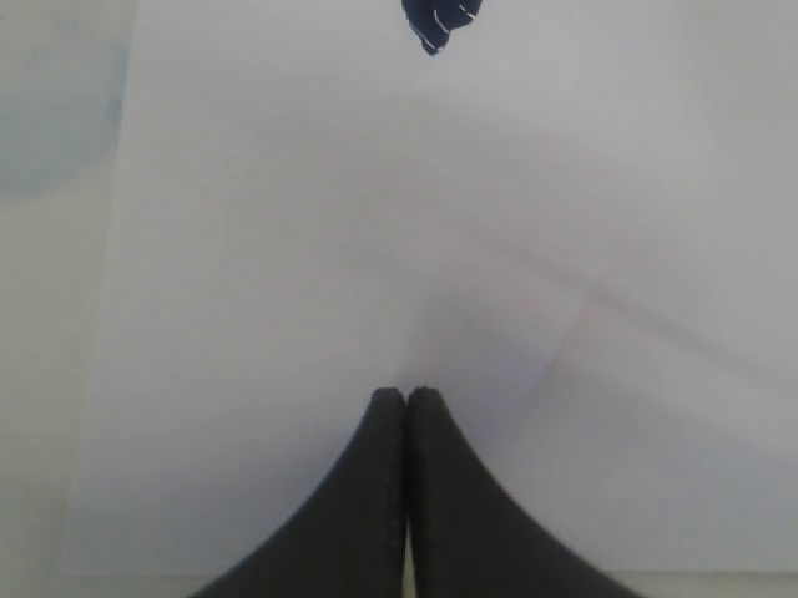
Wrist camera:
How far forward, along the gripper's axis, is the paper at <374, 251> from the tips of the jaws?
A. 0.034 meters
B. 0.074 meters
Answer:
A
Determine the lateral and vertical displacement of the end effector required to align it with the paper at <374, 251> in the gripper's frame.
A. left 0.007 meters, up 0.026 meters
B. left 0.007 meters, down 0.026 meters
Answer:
A
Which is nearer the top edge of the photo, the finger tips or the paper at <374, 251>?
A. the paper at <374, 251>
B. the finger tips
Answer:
A
